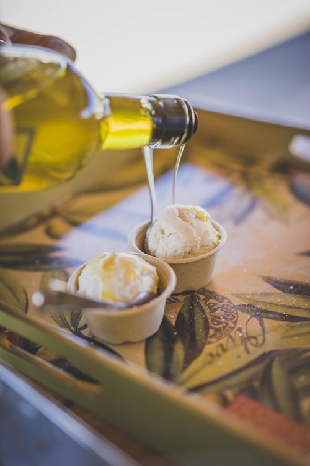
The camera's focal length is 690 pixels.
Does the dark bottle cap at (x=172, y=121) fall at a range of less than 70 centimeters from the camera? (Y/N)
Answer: Y
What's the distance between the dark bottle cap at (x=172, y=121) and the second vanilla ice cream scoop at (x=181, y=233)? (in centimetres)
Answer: It comes to 8.3 centimeters.
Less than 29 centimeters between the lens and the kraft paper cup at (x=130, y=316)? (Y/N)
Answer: N
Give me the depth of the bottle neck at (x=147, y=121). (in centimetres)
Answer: Around 41.1 centimeters.
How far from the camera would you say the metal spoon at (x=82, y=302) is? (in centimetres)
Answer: I'd estimate 39.7 centimeters.
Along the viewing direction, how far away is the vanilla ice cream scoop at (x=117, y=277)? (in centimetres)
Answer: It's about 41.6 centimeters away.
